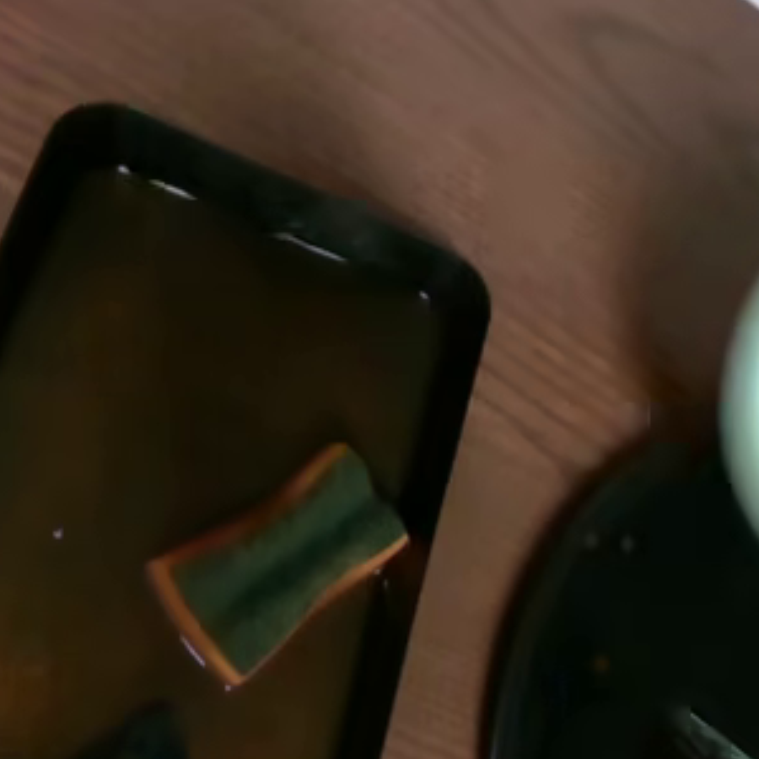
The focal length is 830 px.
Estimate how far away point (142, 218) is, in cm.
34.6
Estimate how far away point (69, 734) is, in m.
0.30
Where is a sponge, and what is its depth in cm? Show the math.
Pixel: (246, 580)
Edge pixels: (181, 631), (383, 501)
Span in pixels = √((383 − 181)² + (631 − 501)²) = 240 px
Real span ≈ 9.4 cm
Distance = focal length × real span ÷ span in pixels = 830 × 9.4 ÷ 240 = 32.5 cm
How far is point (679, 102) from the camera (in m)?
0.48
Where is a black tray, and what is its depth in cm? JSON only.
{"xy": [664, 618], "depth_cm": 40.8}
